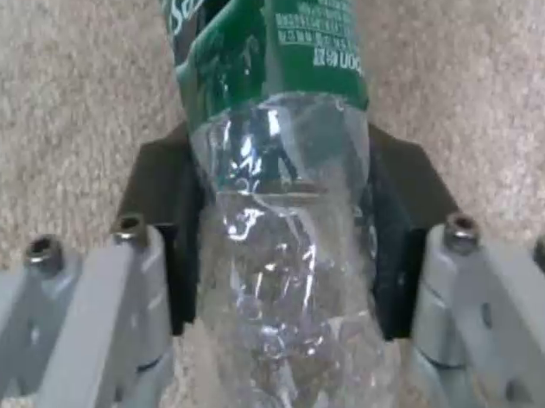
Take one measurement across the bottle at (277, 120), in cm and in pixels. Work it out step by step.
Physical span ≈ 4.4 cm
Edge pixels: (190, 132), (364, 110)
Span in the image = √((364 − 190)² + (132 − 110)²) = 175 px
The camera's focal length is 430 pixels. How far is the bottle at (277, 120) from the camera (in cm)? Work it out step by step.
Depth = focal length × physical span / span in the image = 430 × 4.4 / 175 = 10.8 cm
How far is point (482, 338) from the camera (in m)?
0.08
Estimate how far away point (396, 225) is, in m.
0.10
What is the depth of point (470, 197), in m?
0.14
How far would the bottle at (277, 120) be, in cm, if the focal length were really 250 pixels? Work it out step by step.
Depth = focal length × physical span / span in the image = 250 × 4.4 / 175 = 6.3 cm
